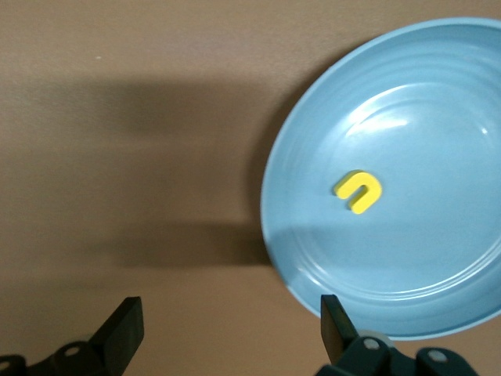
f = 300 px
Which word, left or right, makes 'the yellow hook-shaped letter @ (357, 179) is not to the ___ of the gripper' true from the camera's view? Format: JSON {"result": "left"}
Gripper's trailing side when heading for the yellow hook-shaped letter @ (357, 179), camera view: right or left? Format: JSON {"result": "left"}
